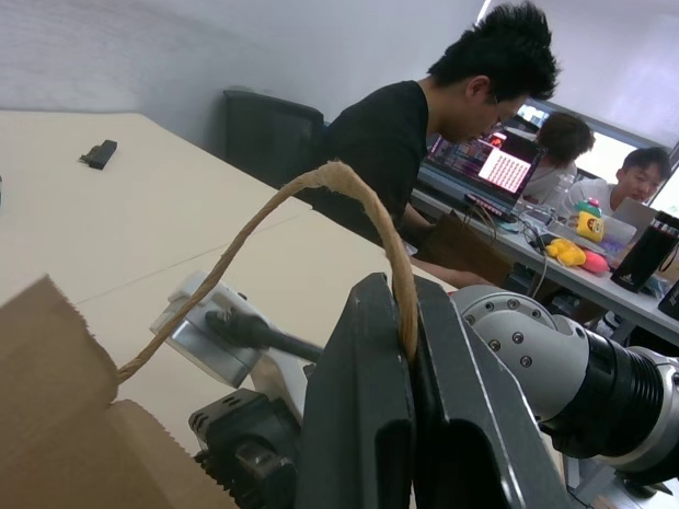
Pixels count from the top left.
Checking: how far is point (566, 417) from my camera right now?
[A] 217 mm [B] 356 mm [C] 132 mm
A

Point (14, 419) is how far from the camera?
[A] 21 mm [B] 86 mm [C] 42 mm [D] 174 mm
B

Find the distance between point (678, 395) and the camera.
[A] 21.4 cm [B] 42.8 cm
A

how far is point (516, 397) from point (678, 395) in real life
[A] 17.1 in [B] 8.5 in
B

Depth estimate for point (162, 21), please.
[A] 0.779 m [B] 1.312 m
A

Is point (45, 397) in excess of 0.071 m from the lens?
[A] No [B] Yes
B

